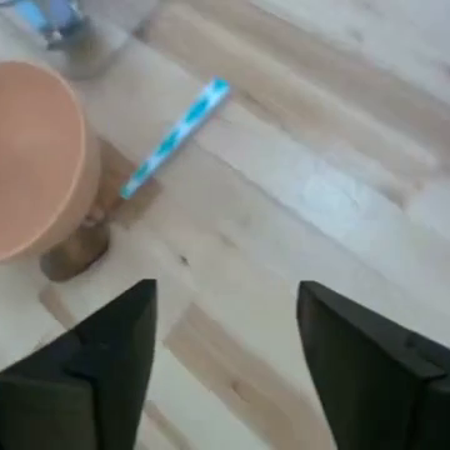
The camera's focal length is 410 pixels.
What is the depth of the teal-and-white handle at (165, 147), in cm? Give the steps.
Real size: about 12.0 cm
Endpoints: (121, 195), (225, 82)
Apparent size = sqrt((225 - 121)^2 + (195 - 82)^2) = 154 px
Distance = focal length * real size / apparent size = 410 * 12.0 / 154 = 31.9 cm
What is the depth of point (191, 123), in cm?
31.4
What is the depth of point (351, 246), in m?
0.274
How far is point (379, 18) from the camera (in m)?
0.305
